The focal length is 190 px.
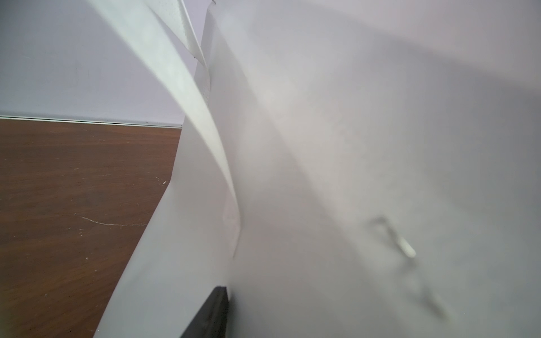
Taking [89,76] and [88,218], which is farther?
[89,76]

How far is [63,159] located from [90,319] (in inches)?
10.07

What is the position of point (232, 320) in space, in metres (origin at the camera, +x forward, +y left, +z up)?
(0.066, 0.013, -0.045)

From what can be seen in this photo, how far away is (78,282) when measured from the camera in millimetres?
203

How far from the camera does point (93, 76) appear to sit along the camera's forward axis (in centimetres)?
38.2

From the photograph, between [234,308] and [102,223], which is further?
[102,223]

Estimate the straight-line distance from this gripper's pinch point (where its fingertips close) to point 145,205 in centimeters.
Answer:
29.4

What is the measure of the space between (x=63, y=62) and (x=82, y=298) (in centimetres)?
39.5

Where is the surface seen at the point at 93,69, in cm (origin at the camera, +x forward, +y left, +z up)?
(37.7, 35.1, 21.1)

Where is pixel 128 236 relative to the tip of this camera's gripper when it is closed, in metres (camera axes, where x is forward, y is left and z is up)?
(0.165, 0.196, -0.019)

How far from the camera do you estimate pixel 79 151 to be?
1.086 ft

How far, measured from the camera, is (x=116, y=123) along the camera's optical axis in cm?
42.8

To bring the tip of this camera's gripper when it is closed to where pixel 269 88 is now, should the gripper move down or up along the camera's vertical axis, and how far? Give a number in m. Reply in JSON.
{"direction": "up", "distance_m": 0.083}

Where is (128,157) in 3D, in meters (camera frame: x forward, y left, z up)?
(0.367, 0.275, 0.044)

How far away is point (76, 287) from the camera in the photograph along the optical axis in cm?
20.1

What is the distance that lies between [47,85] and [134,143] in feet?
0.528

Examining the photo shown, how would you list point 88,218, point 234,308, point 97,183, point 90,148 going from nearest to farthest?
point 234,308
point 88,218
point 97,183
point 90,148

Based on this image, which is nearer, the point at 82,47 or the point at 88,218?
the point at 88,218

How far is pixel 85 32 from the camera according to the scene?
13.43 inches

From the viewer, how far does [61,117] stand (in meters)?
0.371

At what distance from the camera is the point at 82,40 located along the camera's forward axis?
34.5 centimetres

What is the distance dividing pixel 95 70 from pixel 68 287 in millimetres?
387

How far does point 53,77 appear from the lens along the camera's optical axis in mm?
349

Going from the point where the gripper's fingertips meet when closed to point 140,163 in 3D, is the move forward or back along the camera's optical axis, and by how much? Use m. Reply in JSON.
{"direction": "forward", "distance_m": 0.275}

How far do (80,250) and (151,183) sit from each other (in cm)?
14.1

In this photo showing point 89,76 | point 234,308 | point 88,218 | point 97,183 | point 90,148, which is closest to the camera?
point 234,308

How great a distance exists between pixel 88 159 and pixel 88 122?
0.398 feet
